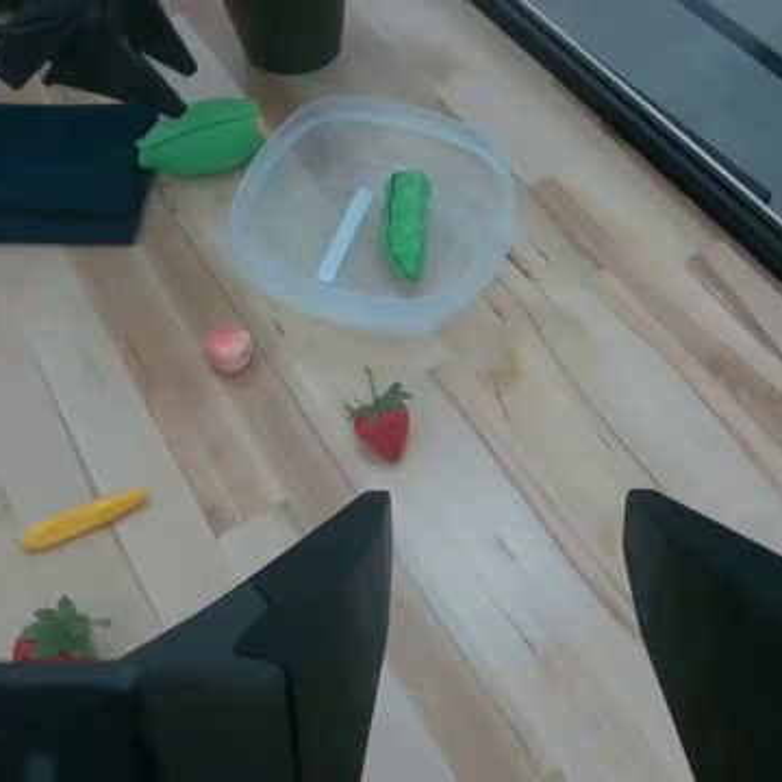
### As seen by the hand camera, should the hand move up or down to line up on the green pea pod at column 409, row 185?
To face the green pea pod at column 409, row 185 head-on, the arm should shift in its camera frame up.

### Find: distance between gripper tips and the strawberry at column 381, row 420. I need it in cm.
The distance separating the strawberry at column 381, row 420 from the fingertips is 29.3 cm.

### Checking: how far is the green pea pod at column 409, row 185 from my camera right now? I need it in cm.
The green pea pod at column 409, row 185 appears at a camera distance of 47.6 cm.

### Is the green pea pod at column 409, row 185 left or right of the gripper, and by how much? I need it in cm.
Taken left-right from the claw, the green pea pod at column 409, row 185 is located 3.4 cm to the left.

